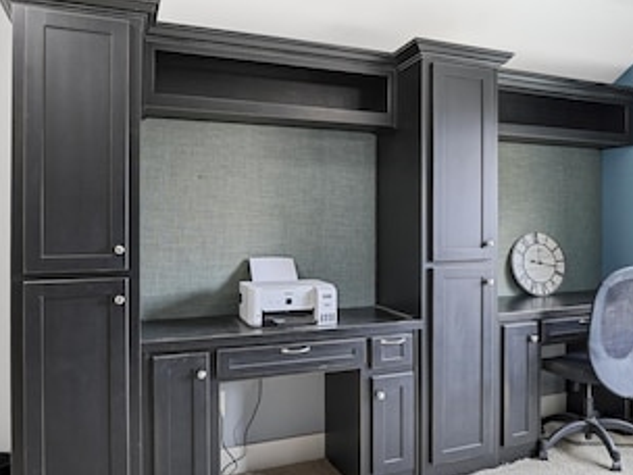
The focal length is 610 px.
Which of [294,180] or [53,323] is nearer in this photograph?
[53,323]

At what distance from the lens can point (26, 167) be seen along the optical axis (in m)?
2.56

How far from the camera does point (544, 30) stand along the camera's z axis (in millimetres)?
3378

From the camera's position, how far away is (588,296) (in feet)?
12.4

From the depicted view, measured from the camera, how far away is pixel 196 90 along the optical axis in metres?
3.25

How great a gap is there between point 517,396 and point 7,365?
8.22ft

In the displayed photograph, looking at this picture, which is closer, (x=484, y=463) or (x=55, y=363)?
(x=55, y=363)

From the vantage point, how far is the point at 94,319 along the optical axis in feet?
8.66

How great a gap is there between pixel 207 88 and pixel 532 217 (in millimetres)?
2227

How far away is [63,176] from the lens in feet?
8.55

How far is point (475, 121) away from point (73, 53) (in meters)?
1.84

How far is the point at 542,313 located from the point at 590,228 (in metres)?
1.16

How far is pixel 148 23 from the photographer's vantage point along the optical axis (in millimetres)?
2867

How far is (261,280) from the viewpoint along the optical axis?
10.9 feet

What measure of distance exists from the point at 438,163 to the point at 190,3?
142 cm

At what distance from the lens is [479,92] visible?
3.13m

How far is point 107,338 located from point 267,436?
121 centimetres

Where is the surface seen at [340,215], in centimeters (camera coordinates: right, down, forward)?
(16, -13, 355)

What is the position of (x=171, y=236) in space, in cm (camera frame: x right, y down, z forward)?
(-70, -1, 332)

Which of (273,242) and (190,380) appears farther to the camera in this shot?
(273,242)

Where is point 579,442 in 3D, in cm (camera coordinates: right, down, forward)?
(158, 124, 342)
